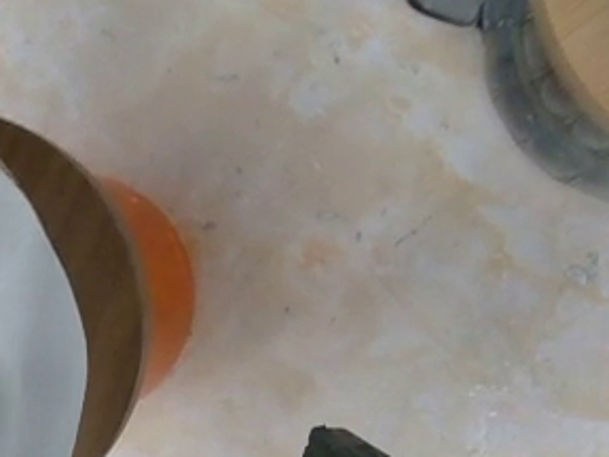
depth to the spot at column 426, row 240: 0.336 m.
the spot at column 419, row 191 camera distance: 0.336 m.
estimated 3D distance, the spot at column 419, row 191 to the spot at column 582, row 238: 0.056 m.
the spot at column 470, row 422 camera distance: 0.334 m.
